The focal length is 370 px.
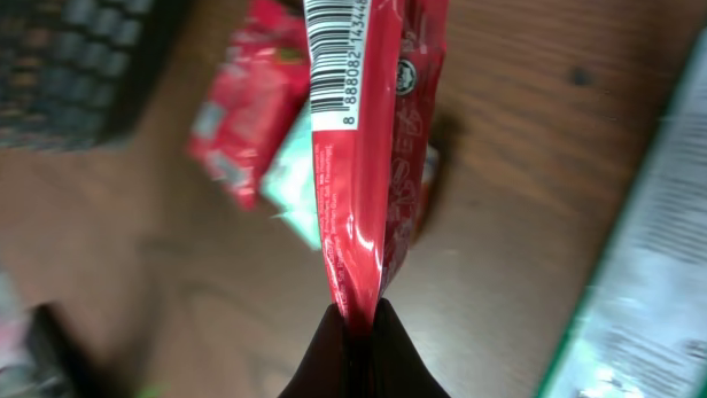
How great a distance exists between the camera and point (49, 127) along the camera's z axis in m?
0.374

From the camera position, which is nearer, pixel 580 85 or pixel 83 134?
pixel 580 85

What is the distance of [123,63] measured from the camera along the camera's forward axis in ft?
1.305

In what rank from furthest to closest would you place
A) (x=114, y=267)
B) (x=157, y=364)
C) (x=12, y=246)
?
(x=12, y=246), (x=114, y=267), (x=157, y=364)

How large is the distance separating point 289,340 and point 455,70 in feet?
0.783

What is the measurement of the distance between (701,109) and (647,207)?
5.3 centimetres

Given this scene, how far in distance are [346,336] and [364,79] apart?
56mm

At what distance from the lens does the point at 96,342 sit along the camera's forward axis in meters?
0.437

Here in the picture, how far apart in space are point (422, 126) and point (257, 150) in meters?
0.233

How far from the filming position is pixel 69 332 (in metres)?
0.472

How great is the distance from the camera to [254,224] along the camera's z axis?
1.090 feet

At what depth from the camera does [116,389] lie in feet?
1.336

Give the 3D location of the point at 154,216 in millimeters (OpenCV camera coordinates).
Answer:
(-221, 19, 409)

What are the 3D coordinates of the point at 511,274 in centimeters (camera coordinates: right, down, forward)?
(9.4, 4.5, 22.3)

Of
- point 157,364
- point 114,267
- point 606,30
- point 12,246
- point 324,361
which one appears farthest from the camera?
point 12,246

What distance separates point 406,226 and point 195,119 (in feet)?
1.197

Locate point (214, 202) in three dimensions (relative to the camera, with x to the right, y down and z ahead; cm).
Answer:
(-13.6, 0.3, 36.2)

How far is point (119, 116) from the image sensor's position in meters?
0.428

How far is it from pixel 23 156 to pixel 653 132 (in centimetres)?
82.8

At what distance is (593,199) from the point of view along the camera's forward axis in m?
0.206

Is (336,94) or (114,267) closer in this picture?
(336,94)

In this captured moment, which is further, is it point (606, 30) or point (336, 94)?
point (606, 30)

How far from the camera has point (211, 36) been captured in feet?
1.301
